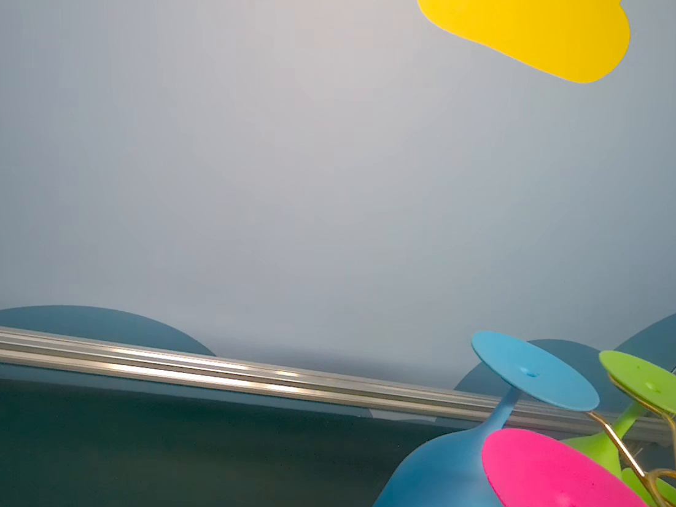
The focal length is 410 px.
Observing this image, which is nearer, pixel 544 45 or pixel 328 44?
pixel 328 44

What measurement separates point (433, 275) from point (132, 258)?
0.402 meters

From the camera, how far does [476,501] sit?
0.891 ft

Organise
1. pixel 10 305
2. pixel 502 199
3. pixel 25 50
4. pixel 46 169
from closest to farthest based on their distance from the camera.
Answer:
1. pixel 25 50
2. pixel 46 169
3. pixel 10 305
4. pixel 502 199

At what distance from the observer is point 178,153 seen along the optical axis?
45.3 centimetres

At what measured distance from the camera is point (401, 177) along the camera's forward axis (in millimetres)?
538

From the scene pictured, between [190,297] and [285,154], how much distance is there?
0.665ft

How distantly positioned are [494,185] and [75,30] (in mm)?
486

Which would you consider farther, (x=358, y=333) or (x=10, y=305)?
(x=358, y=333)

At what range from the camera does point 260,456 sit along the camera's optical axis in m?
0.505

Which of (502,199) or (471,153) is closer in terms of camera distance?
(471,153)

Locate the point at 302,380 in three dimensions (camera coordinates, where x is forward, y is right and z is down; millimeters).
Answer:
(558, -51, 168)

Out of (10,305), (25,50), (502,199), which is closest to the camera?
(25,50)

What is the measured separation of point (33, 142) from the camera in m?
0.408

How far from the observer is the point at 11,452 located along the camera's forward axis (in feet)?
1.238

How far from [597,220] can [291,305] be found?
42.7 cm

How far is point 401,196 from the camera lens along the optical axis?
548 millimetres

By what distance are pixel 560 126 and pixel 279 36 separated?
1.128 feet

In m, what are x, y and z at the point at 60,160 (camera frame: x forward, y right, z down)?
(0.420, -0.295, -0.092)

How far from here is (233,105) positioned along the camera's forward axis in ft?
1.487

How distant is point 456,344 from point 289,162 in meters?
0.379

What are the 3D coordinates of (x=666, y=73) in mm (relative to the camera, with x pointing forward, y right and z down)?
(586, 356, -176)

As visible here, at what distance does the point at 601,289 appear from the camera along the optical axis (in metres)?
0.705
